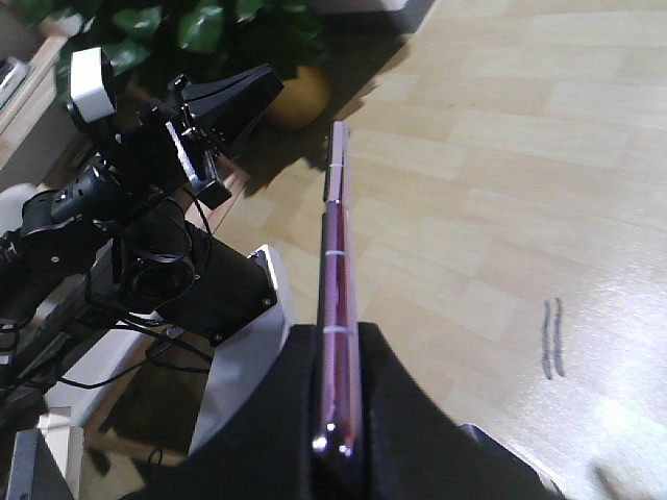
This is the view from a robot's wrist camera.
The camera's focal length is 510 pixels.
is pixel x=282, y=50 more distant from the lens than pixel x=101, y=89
Yes
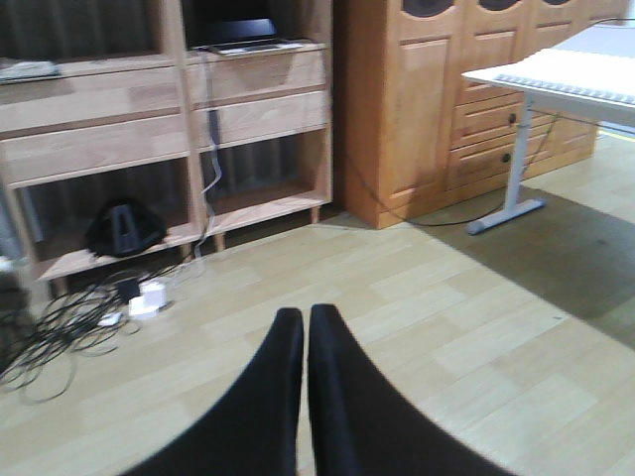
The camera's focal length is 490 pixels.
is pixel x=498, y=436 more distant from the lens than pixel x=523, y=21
No
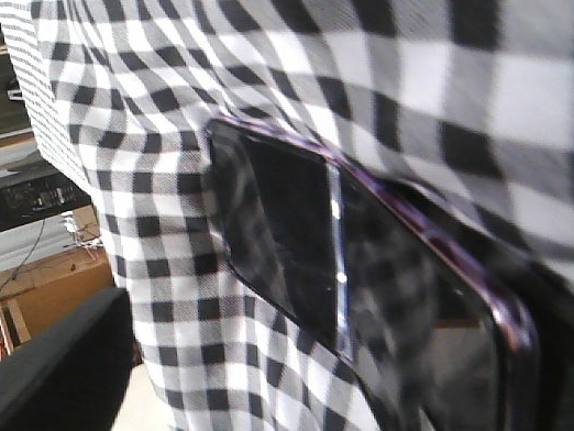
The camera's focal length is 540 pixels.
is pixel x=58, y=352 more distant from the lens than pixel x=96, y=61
No
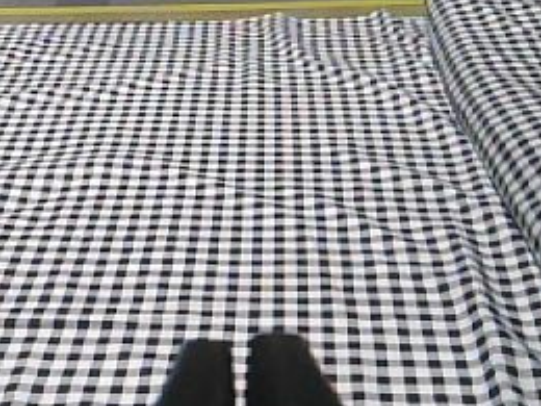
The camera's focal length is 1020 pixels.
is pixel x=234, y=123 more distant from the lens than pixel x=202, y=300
Yes
